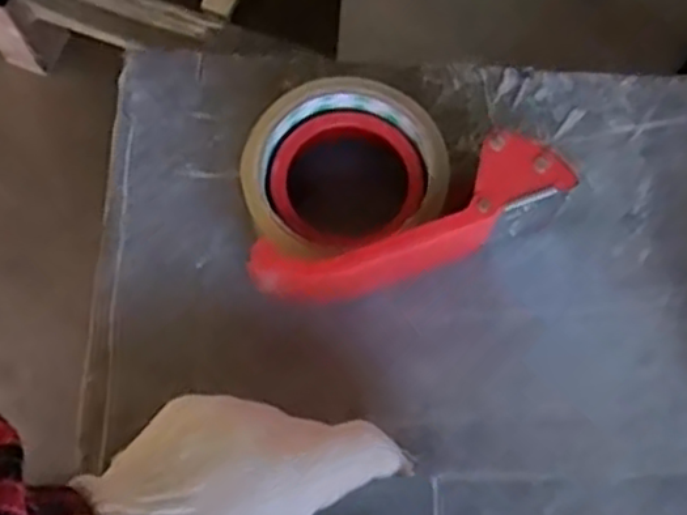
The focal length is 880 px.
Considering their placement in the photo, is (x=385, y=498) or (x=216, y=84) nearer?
(x=385, y=498)

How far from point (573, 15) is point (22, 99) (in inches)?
27.87

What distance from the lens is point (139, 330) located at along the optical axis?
423 millimetres

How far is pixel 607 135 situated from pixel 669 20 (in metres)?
0.30

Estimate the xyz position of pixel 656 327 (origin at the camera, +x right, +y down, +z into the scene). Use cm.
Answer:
(15.0, 3.4, 42.0)

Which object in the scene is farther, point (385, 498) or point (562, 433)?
point (562, 433)

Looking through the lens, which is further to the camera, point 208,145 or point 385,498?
point 208,145

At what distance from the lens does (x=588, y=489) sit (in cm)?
40.1

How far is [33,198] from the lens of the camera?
1093 millimetres

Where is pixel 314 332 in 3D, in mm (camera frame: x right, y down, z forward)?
(-14, 35, 416)

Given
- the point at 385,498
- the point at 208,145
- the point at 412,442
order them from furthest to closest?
the point at 208,145
the point at 412,442
the point at 385,498

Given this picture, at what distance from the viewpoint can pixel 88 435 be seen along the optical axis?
0.41 m

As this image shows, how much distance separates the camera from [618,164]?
445 mm

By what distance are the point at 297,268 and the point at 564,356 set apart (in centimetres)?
13.7

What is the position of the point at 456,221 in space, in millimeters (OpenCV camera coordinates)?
(48, -15, 372)

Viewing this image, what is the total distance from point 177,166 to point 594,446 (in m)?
0.24

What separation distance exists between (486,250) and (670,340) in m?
0.10

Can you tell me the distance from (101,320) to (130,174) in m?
0.07

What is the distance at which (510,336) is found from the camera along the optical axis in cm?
41.8

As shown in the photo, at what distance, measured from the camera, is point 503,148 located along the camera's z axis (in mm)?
386

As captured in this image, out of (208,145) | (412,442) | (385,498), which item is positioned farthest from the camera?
(208,145)

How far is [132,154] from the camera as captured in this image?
444 millimetres

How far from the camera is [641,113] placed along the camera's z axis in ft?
1.49
